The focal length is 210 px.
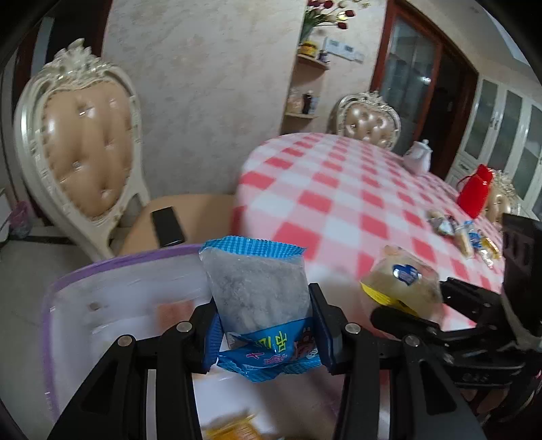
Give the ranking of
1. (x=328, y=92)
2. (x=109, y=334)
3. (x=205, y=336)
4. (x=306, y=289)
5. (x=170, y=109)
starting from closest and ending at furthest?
1. (x=205, y=336)
2. (x=306, y=289)
3. (x=109, y=334)
4. (x=170, y=109)
5. (x=328, y=92)

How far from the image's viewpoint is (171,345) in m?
0.06

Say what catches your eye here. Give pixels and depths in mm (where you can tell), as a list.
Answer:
- checked worktop (338, 189): 398 mm
- cream tufted chair (78, 142)
- blue packet (259, 298): 97 mm
- bin (101, 304): 198 mm

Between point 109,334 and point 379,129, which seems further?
point 379,129

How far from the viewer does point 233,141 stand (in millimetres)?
1008

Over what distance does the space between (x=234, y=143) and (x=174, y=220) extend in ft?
2.03

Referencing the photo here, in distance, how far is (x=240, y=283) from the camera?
10.0cm

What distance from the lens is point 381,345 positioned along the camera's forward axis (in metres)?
0.07

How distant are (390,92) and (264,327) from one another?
212.1 cm

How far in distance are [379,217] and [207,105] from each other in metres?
0.93

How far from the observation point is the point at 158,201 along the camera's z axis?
2.159ft

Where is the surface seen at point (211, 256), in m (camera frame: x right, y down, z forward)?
(-0.030, 0.012, 0.110)

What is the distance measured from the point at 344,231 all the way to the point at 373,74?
1.58 m

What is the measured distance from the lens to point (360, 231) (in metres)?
0.30

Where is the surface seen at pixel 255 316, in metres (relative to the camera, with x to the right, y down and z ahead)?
(-0.006, 0.039, 0.093)

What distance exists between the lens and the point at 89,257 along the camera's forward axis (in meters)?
0.39

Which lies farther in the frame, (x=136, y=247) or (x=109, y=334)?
(x=136, y=247)

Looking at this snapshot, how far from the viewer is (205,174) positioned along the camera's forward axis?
1.10m
